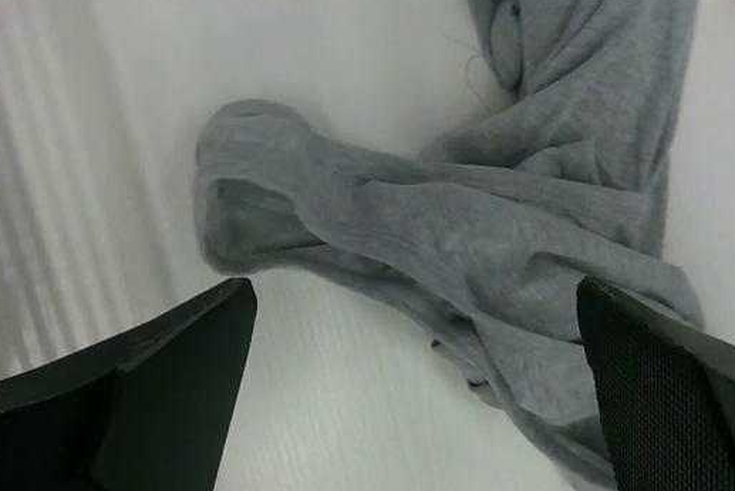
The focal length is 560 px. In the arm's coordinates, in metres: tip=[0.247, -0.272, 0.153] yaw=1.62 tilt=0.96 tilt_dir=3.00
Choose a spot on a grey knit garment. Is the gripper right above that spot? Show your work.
Grey knit garment: at (476, 236)
Spot straight below the gripper: (347, 277)
Error right in the image ≈ 0.052 m
Error up in the image ≈ 0.018 m
Image right, in the arm's axes = (cos(yaw), sin(yaw)) = (cos(1.62), sin(1.62)) = (-0.049, 0.999)
Image up, in the arm's axes = (-sin(yaw), cos(yaw)) = (-0.999, -0.049)
Move = error right · image right + error up · image up = 0.052 · (-0.049, 0.999) + 0.018 · (-0.999, -0.049) = (-0.021, 0.051) m
New position = tip + move = (0.247, -0.272) + (-0.021, 0.051) = (0.226, -0.221) m
Distance to move = √((-0.021)² + 0.051²) = 0.055 m
Lined up (within 0.02 m)? 0.055 ≥ 0.02, so no
